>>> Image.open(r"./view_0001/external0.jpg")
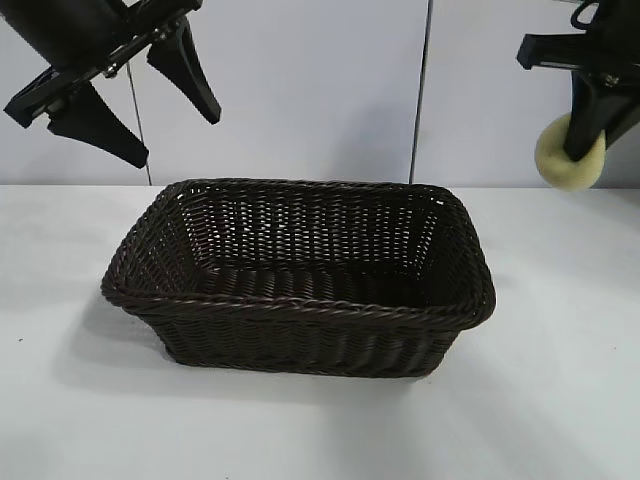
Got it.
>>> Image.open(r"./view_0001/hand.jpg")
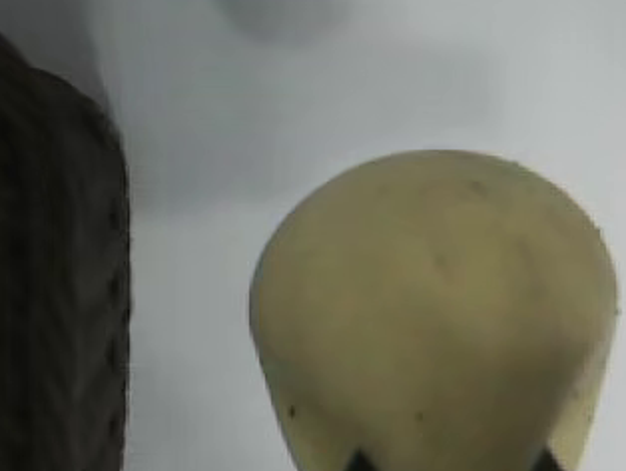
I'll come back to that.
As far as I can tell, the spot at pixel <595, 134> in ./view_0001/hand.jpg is 319 millimetres from the camera.
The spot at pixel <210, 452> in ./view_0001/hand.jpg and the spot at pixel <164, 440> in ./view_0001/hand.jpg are 16 millimetres apart.
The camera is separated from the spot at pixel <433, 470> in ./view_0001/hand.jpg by 99 millimetres.
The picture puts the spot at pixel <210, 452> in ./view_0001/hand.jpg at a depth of 352 millimetres.
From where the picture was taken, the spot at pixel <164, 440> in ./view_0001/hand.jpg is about 355 millimetres away.
